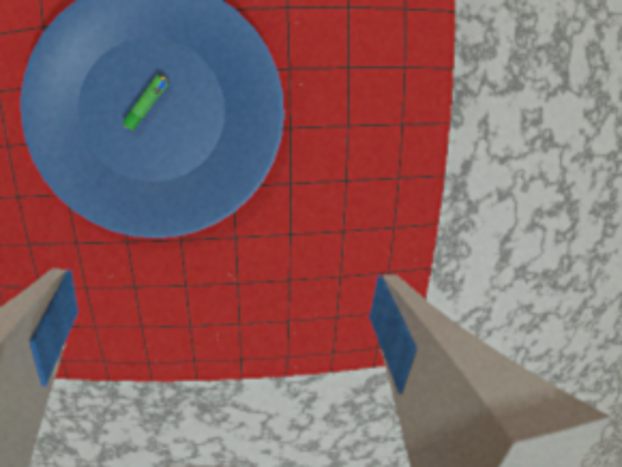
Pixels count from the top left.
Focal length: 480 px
Judging from the image, how far is the plate at pixel (183, 129) from the battery at pixel (144, 101)? Reply in plain English. -> Roughly 3.7 cm.
Tell me the distance from the viewpoint to the spot at pixel (215, 174). Reply in plain English. -> The depth is 34.6 cm.
Hey, which is nearer the camera, the spot at pixel (170, 69) or the spot at pixel (479, 157)? Reply in plain English. -> The spot at pixel (170, 69) is nearer.
Could you check which is nearer to the camera, the plate at pixel (183, 129) or the spot at pixel (505, 440)? Reply in plain English. -> Pretty sure it's the spot at pixel (505, 440).
In this image, which is closer: the battery at pixel (144, 101) or the spot at pixel (537, 16)? Reply in plain English. -> That would be the battery at pixel (144, 101).
Could you work out the distance between the spot at pixel (479, 157) and the spot at pixel (277, 193)? Reply in plain English. -> Close to 94.7 cm.
Say how far the spot at pixel (170, 69) is from the spot at pixel (537, 16). Reply in plain English. -> roughly 108.5 cm
